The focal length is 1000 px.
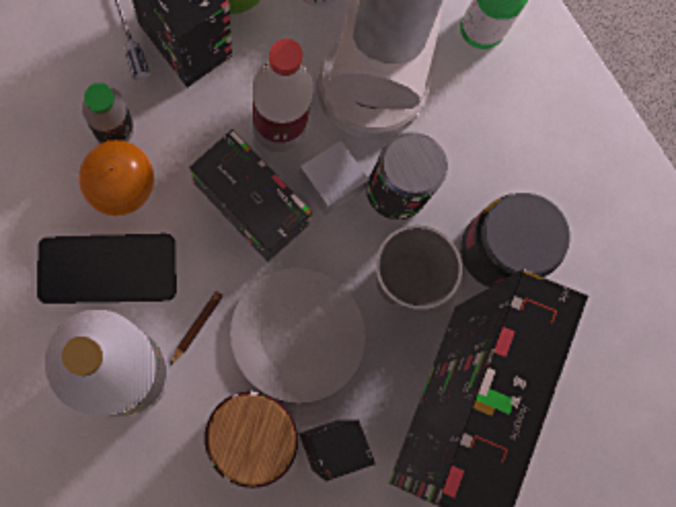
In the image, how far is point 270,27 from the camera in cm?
114.1

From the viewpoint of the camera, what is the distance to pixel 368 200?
1110 mm

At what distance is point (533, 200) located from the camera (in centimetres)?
102.4

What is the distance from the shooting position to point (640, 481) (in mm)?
1095

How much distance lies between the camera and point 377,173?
1022 mm

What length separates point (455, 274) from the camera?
3.350 feet

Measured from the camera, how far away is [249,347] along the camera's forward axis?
3.511 ft
